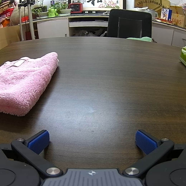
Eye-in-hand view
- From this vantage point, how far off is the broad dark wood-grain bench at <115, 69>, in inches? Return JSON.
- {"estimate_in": 11.8}
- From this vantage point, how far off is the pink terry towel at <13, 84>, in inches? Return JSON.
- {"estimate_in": 8.5}
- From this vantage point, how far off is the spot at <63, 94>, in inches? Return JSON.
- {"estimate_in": 8.9}
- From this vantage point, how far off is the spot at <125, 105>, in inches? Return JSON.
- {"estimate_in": 7.9}
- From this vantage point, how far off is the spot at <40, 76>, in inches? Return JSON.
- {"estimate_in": 8.8}
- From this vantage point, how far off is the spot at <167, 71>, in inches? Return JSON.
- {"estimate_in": 12.1}
